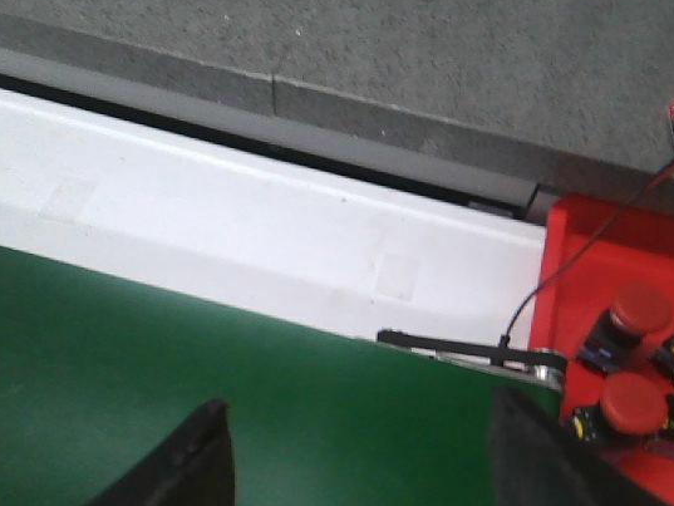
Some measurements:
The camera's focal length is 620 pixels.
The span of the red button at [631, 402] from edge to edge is 3.6 cm.
